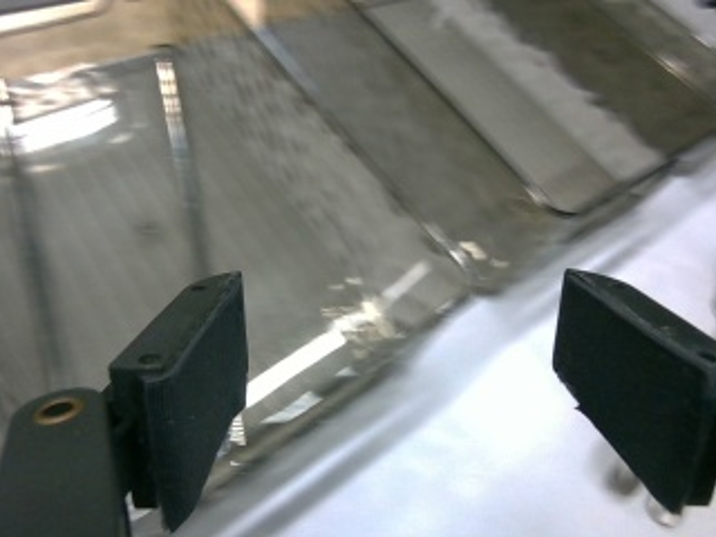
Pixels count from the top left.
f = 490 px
**Question:** Is the camera closer to the spot at pixel (54, 421) than to the spot at pixel (23, 126)? (Y/N)
**Answer:** Y.

**Question:** Guess how far the spot at pixel (66, 135) is from the lens. Report lengths in cm. Number only.
**Answer:** 26.5

**Question:** Please report the distance between the lens and the spot at pixel (330, 515). Report lengths in cm. Number only.
**Answer:** 19.1

**Question:** Is the spot at pixel (189, 336) located more distant from the camera compared to the spot at pixel (482, 276)? (Y/N)
**Answer:** N.

**Question:** i need the depth for the spot at pixel (531, 137)
Report lengths in cm. Number only.
**Answer:** 33.1

**Question:** Based on this photo, what's the distance between the spot at pixel (54, 421) and the spot at pixel (330, 515)? Report lengths in cm. Number only.
**Answer:** 15.3

**Question:** Estimate, in the real 3D scene, the distance from the spot at pixel (189, 336) to the spot at pixel (23, 126). Report lengths in cm. Number only.
**Answer:** 26.0

